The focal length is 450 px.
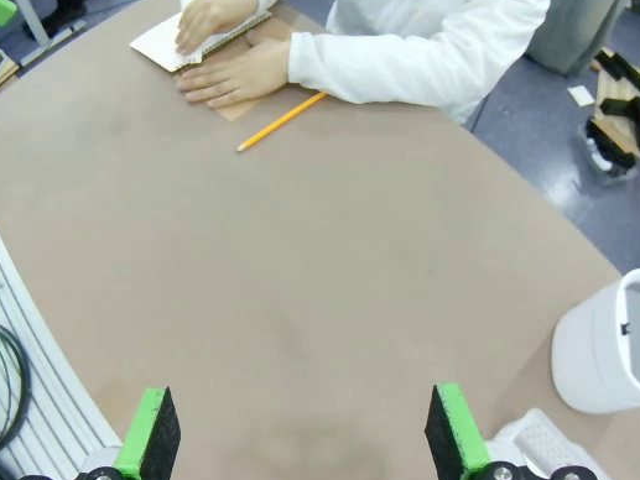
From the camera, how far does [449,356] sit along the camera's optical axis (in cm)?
47.3

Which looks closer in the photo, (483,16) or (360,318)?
(360,318)

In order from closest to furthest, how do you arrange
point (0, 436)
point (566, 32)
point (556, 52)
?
point (0, 436) < point (566, 32) < point (556, 52)

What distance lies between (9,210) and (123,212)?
0.625ft

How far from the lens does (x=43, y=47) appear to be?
6.334 feet

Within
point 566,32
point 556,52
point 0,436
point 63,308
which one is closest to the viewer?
point 63,308

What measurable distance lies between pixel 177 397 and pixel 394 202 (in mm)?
344

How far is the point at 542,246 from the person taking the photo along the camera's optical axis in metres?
0.538

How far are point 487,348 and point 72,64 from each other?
2.545ft

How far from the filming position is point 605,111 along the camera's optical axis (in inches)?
73.34

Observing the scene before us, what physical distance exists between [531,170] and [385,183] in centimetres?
140.6

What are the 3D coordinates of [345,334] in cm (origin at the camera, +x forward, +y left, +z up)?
(48.1, -2.8, -10.3)

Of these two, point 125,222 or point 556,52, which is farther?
point 556,52

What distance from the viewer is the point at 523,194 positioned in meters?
0.571

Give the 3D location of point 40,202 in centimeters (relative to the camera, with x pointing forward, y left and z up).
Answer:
(54.0, 38.7, 5.8)

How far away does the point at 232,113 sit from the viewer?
1.991 feet

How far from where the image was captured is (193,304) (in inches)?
19.21

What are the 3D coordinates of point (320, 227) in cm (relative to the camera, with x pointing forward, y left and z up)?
(53.5, 0.0, 1.6)

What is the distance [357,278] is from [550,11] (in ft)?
6.303

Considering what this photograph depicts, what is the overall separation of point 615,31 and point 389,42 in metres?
2.734

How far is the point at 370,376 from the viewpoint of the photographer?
1.515 ft

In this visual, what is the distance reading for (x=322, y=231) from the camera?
0.533 meters

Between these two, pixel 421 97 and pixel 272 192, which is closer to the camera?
pixel 272 192
